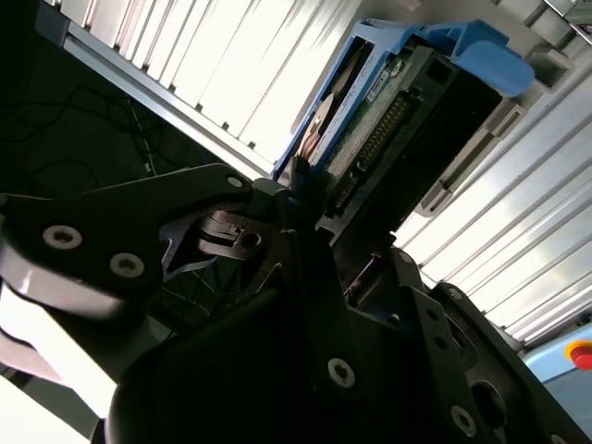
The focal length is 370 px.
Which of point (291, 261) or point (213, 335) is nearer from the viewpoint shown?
point (213, 335)

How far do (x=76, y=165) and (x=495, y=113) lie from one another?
5.200ft

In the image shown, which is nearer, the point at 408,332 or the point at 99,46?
the point at 408,332

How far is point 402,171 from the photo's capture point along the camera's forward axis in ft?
0.391

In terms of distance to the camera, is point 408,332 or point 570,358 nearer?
point 408,332

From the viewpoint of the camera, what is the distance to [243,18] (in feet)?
1.317

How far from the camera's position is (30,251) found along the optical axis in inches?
2.54

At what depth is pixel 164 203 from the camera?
91mm

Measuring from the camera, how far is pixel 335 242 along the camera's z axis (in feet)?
0.424

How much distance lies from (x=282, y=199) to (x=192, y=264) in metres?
0.035

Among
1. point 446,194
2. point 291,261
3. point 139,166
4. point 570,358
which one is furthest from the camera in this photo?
point 139,166

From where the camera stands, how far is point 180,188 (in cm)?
9.9

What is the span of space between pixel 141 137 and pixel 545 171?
1354 millimetres

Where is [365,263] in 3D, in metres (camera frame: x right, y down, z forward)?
(0.026, 0.016, 0.132)

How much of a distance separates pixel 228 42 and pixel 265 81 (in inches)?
2.35

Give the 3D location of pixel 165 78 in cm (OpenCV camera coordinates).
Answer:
(-15.9, -17.4, 44.7)

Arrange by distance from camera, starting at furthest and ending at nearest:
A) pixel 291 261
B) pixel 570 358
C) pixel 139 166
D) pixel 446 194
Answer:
pixel 139 166, pixel 570 358, pixel 446 194, pixel 291 261

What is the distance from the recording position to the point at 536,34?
0.353 meters

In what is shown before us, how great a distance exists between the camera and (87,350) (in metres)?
0.065

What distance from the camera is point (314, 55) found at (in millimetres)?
406

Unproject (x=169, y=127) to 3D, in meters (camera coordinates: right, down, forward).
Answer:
(-0.471, -0.350, 1.373)

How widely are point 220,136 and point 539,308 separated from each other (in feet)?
1.613

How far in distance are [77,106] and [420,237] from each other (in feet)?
4.700
